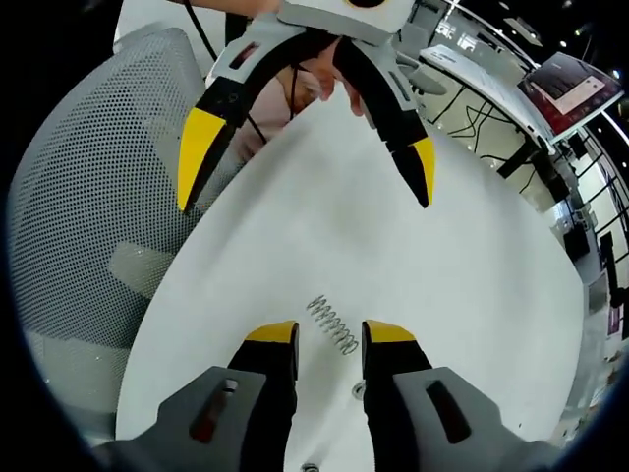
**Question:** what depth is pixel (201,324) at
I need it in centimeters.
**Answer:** 13.5 cm

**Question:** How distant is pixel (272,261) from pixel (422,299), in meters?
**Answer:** 0.142 m

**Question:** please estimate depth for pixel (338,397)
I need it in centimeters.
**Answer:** 12.9 cm

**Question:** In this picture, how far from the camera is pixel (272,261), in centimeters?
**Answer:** 16.8 cm

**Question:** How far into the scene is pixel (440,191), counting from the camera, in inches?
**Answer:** 9.6 in

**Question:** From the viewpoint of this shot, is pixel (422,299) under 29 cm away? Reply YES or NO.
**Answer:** YES

